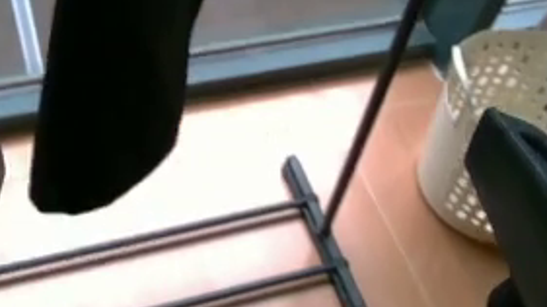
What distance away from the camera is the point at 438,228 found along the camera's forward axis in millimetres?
1490

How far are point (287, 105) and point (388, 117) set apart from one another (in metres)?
0.264

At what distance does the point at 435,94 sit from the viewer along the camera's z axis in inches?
70.66

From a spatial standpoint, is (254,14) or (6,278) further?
(254,14)

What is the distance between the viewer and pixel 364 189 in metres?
1.535

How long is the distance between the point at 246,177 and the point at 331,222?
0.255m

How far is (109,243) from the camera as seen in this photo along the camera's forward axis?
1.307 m

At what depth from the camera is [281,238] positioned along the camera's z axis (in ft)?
4.625

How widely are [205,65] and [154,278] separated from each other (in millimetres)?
606

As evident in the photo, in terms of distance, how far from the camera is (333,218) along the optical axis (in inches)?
52.52

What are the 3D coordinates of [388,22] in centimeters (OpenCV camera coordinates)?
(31.1, -36.7, 183.0)

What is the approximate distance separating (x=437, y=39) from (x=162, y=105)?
1.372 m

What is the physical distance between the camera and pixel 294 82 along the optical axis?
1745 millimetres

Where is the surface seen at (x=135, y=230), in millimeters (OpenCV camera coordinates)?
(-302, 166, 1359)

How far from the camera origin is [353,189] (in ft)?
5.020

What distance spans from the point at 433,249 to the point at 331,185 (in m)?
0.264

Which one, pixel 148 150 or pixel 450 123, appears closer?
pixel 148 150

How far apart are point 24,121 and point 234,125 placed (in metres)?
0.513

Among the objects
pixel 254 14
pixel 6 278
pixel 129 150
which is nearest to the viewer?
pixel 129 150

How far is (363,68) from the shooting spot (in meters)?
1.796

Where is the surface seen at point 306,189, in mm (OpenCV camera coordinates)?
(69, 80, 1465)

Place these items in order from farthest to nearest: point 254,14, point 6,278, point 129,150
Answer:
point 254,14 > point 6,278 > point 129,150

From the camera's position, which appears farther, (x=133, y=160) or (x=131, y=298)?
(x=131, y=298)
